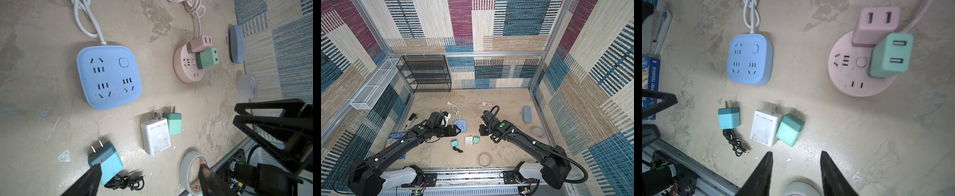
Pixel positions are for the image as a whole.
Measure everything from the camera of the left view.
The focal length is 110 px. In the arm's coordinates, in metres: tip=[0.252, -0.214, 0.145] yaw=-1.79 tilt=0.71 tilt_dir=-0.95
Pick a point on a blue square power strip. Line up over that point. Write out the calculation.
Blue square power strip: pixel (108, 76)
Going straight down, the gripper lands at: (114, 126)
Error right in the image ≈ -0.016 m
Error up in the image ≈ 0.084 m
Image right, in the arm's axes = (cos(yaw), sin(yaw)) = (cos(-1.79), sin(-1.79)) = (-0.217, -0.976)
Image up, in the arm's axes = (-sin(yaw), cos(yaw)) = (0.976, -0.217)
Move = error right × image right + error up × image up = -0.016 × (-0.217, -0.976) + 0.084 × (0.976, -0.217) = (0.085, -0.003) m
Goal = tip + move = (0.252, -0.214) + (0.085, -0.003) = (0.337, -0.217) m
Distance to move = √(0.085² + (-0.003)²) = 0.085 m
Lined up already (within 0.02 m)? 0.085 ≥ 0.02, so no
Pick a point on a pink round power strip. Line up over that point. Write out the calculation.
Pink round power strip: pixel (186, 68)
Going straight down, the gripper lands at: (114, 126)
Error right in the image ≈ 0.174 m
Error up in the image ≈ 0.123 m
Image right, in the arm's axes = (cos(yaw), sin(yaw)) = (cos(-1.79), sin(-1.79)) = (-0.217, -0.976)
Image up, in the arm's axes = (-sin(yaw), cos(yaw)) = (0.976, -0.217)
Move = error right × image right + error up × image up = 0.174 × (-0.217, -0.976) + 0.123 × (0.976, -0.217) = (0.082, -0.197) m
Goal = tip + move = (0.252, -0.214) + (0.082, -0.197) = (0.334, -0.411) m
Distance to move = √(0.082² + (-0.197)²) = 0.213 m
Lined up already (within 0.02 m)? 0.213 ≥ 0.02, so no
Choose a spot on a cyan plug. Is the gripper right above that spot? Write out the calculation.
Cyan plug: pixel (106, 161)
Going straight down, the gripper lands at: (114, 126)
Error right in the image ≈ -0.018 m
Error up in the image ≈ -0.043 m
Image right, in the arm's axes = (cos(yaw), sin(yaw)) = (cos(-1.79), sin(-1.79)) = (-0.217, -0.976)
Image up, in the arm's axes = (-sin(yaw), cos(yaw)) = (0.976, -0.217)
Move = error right × image right + error up × image up = -0.018 × (-0.217, -0.976) + (-0.043) × (0.976, -0.217) = (-0.038, 0.027) m
Goal = tip + move = (0.252, -0.214) + (-0.038, 0.027) = (0.214, -0.187) m
Distance to move = √((-0.038)² + 0.027²) = 0.047 m
Lined up (within 0.02 m)? 0.047 ≥ 0.02, so no
